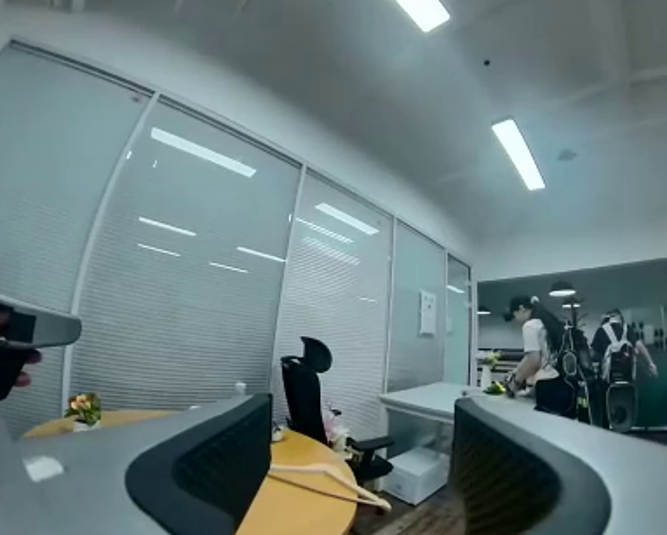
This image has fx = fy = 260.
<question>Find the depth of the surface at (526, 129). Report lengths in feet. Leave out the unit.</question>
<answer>8</answer>
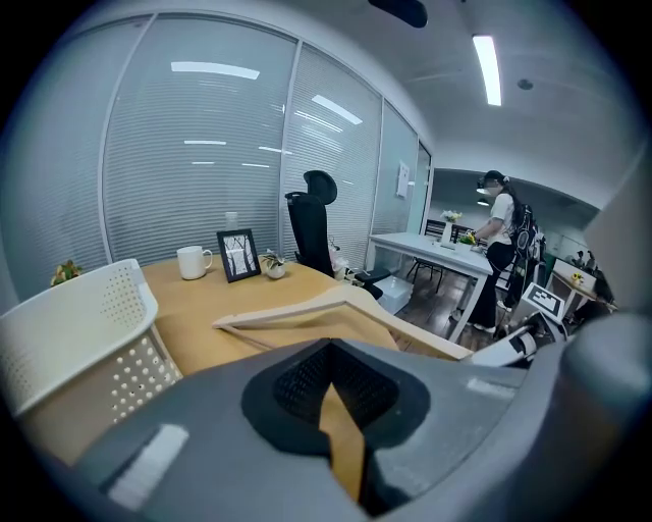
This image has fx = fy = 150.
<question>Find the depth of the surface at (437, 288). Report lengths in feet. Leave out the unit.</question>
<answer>6</answer>
